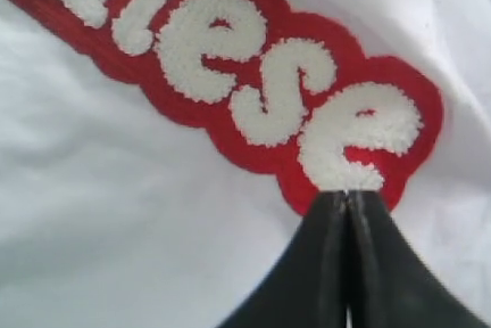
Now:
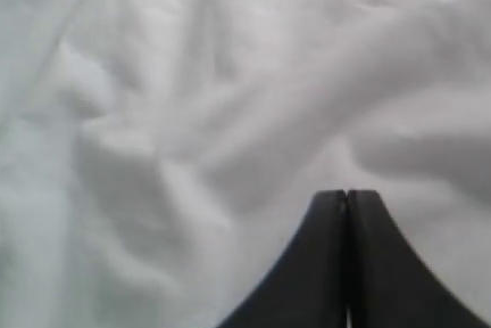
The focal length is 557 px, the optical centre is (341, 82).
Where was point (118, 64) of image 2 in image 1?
out of view
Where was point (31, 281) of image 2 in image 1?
out of view
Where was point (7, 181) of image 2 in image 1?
out of view
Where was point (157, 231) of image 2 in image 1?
out of view
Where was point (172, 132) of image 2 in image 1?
out of view
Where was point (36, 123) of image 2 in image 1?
out of view
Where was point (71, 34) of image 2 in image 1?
out of view
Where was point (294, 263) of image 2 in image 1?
on the gripper
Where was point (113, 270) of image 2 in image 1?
out of view
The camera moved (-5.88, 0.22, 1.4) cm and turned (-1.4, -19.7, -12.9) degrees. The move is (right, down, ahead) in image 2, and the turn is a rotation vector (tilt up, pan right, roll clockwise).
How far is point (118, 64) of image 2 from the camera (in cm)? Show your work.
Match in image 1: out of view, so can't triangulate
Depth: about 26.5 cm
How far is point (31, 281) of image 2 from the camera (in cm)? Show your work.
Match in image 1: out of view, so can't triangulate
Depth: about 23.0 cm
